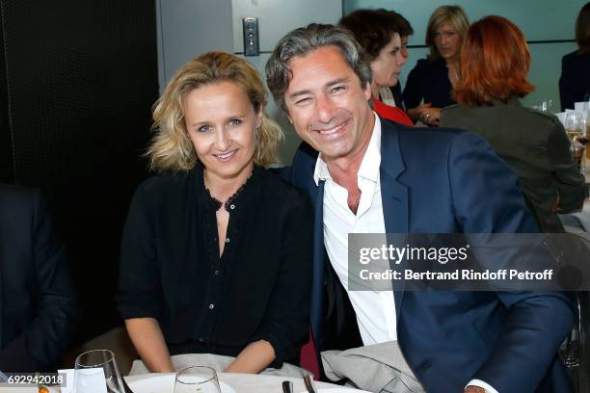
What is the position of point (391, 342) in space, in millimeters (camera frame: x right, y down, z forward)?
(251, 379, 1846)

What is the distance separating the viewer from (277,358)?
6.58 feet

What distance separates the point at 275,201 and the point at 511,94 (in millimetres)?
1518

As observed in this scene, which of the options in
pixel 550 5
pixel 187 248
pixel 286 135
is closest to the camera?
pixel 187 248

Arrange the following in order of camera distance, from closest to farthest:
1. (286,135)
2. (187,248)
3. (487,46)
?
1. (187,248)
2. (487,46)
3. (286,135)

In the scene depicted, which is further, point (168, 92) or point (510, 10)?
point (510, 10)

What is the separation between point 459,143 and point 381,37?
1.91 meters

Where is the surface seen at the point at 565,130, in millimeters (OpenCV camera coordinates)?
(1264, -309, 3328)

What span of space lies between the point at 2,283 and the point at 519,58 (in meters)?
2.32

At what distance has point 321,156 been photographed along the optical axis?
209 centimetres

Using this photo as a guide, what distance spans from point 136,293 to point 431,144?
0.96 m

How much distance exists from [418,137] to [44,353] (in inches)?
47.1

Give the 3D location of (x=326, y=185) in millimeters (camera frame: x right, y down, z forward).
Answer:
(90, -32, 2049)

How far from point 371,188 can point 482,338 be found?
475mm

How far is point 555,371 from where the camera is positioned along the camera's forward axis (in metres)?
1.72

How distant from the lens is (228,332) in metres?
2.04

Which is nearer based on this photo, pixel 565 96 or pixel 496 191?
pixel 496 191

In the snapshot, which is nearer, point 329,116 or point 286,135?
point 329,116

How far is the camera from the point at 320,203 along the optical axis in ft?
6.57

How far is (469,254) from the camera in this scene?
1.76 meters

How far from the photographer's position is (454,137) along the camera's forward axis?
1.79 m

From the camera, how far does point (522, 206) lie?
1.72 m

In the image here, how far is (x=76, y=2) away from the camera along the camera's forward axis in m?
3.53
